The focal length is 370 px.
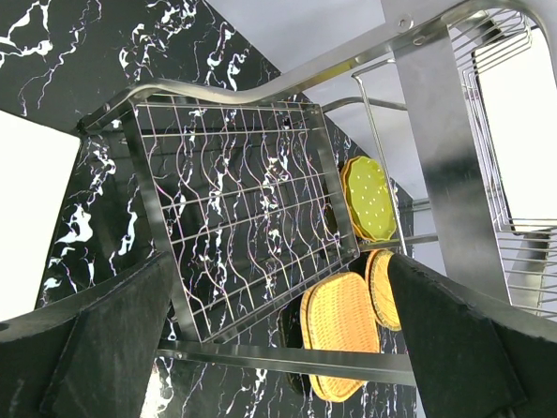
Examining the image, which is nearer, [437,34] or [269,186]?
[437,34]

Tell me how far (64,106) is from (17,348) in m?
0.404

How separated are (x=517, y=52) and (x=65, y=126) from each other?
489 mm

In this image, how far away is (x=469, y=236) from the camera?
0.655 ft

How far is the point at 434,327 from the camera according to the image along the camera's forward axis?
0.339 ft

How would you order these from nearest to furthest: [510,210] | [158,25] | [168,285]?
[168,285]
[510,210]
[158,25]

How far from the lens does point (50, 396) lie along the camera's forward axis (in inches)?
2.79

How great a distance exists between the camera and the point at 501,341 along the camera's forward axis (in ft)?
0.235

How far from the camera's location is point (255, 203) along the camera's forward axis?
590mm

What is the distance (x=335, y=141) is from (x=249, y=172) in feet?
0.982

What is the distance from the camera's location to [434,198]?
0.674 feet

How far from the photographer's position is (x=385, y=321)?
771 millimetres

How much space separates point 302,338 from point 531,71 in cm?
49.3

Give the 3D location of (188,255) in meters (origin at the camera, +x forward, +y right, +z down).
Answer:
(0.479, -0.118, 0.060)

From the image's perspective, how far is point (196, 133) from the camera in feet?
1.719

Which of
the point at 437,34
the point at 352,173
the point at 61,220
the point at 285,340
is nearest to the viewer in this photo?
the point at 437,34

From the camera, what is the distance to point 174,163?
0.489 metres

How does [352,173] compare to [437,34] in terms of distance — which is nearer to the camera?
[437,34]

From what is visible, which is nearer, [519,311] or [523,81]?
[519,311]

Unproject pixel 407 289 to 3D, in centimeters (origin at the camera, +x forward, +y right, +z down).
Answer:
(12.7, 4.5, 2.8)

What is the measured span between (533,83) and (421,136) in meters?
0.279

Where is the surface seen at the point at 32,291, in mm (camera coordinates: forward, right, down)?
(332, -222, 75)

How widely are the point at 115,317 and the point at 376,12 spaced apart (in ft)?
1.982
